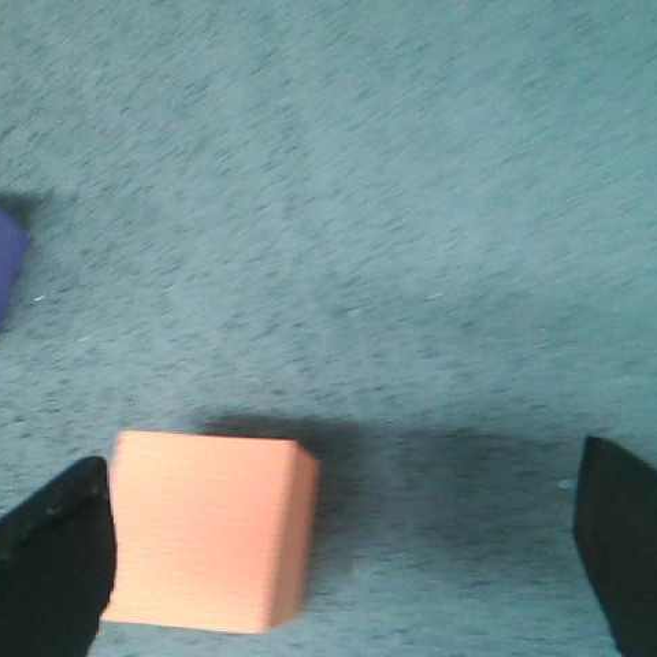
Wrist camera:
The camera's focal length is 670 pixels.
* **the orange cube at 214,512 fingertip range:** 12 cm.
